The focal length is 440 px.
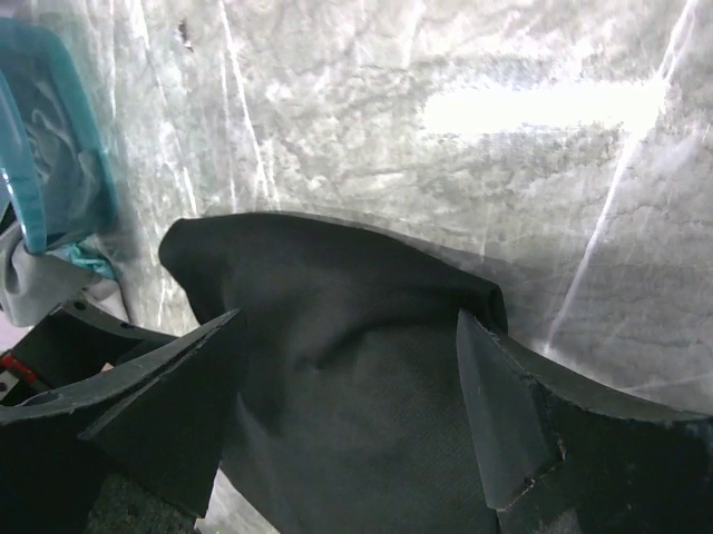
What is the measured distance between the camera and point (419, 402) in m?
0.175

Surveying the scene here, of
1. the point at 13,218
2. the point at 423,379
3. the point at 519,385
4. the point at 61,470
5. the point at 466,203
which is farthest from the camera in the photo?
the point at 13,218

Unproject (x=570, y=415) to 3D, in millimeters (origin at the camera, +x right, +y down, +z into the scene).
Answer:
(31, 23, 65)

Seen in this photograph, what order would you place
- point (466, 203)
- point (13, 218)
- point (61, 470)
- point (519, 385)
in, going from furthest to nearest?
point (13, 218), point (466, 203), point (519, 385), point (61, 470)

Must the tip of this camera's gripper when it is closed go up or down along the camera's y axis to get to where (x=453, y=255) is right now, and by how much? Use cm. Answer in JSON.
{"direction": "up", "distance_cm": 2.2}

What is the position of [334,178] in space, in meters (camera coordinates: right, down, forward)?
(-0.013, -0.038, 0.192)

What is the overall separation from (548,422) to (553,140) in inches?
3.22

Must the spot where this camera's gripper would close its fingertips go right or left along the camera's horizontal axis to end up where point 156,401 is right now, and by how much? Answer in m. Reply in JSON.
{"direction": "left", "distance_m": 0.036}

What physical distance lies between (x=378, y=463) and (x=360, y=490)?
0.027 meters

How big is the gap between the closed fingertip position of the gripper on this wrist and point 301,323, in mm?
67

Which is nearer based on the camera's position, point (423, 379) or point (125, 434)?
point (125, 434)

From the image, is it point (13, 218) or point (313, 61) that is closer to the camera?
point (313, 61)

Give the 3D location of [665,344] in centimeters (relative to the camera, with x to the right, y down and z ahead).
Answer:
(8.1, 2.1, 11.7)

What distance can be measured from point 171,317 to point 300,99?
0.310m

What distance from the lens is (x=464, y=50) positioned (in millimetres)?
132

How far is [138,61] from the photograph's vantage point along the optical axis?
300mm

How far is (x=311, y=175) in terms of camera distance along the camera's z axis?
0.668 ft

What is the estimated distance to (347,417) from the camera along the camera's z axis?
0.209 metres

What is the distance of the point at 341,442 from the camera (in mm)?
217

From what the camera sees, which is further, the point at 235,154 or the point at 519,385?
the point at 235,154

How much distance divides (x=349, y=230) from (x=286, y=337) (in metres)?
0.070

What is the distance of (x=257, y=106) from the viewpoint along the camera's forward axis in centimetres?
21.6

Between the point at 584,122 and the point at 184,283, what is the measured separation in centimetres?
24.9

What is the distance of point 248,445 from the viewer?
0.928ft

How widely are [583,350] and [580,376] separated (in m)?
0.052

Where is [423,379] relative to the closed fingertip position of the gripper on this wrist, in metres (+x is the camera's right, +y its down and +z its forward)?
(0.028, 0.026, 0.022)

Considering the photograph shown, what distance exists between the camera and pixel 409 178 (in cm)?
16.2
